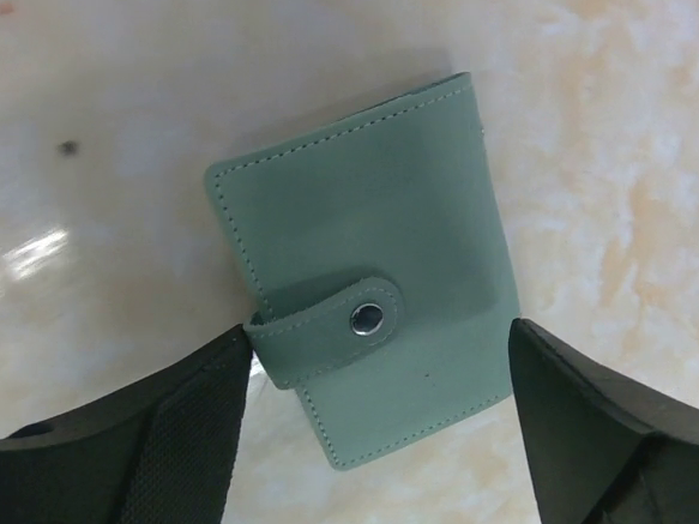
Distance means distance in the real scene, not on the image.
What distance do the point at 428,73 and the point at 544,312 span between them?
0.318ft

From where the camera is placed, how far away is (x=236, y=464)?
16.7 centimetres

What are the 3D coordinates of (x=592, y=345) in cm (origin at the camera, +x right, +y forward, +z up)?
(9.8, 20.1, -3.4)

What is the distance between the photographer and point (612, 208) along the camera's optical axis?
7.17 inches

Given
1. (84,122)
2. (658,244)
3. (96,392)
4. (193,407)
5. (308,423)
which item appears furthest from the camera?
(658,244)

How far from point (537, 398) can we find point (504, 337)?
55 millimetres

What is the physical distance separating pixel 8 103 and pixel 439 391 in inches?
5.48

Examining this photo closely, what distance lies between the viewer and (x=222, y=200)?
13.5cm

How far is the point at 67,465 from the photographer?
0.062 m

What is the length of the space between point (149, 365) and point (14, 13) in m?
0.090

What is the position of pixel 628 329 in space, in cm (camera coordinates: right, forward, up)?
(11.5, 20.4, -2.8)

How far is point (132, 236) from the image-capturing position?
13.7 centimetres

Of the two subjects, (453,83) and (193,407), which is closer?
(193,407)

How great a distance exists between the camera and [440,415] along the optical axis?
0.171 meters

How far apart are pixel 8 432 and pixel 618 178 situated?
0.671ft

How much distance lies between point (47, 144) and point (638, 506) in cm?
13.9

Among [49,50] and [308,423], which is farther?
[308,423]

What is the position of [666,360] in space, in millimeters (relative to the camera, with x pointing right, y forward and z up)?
(140, 218, -43)

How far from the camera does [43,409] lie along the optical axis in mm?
144

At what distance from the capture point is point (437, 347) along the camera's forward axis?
0.162 m

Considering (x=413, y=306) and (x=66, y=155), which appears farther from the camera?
(x=413, y=306)

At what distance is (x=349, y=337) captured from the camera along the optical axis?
0.480ft

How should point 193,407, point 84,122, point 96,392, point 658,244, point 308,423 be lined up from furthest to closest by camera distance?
point 658,244
point 308,423
point 96,392
point 84,122
point 193,407
